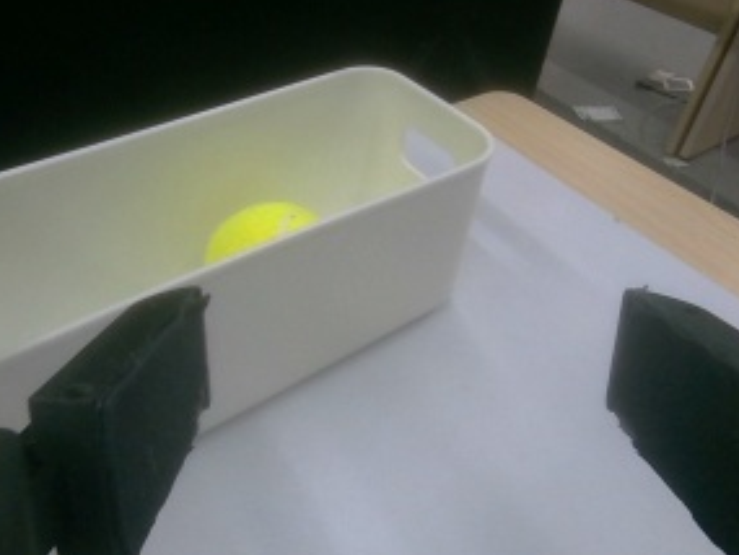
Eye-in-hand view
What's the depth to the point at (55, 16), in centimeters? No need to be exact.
87 cm
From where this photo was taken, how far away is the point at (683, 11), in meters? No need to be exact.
1.47 m
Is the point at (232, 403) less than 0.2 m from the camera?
no
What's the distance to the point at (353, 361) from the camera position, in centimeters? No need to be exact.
27 cm
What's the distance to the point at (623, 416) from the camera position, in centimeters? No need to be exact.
9 cm
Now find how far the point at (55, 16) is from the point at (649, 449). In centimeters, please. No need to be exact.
105 cm
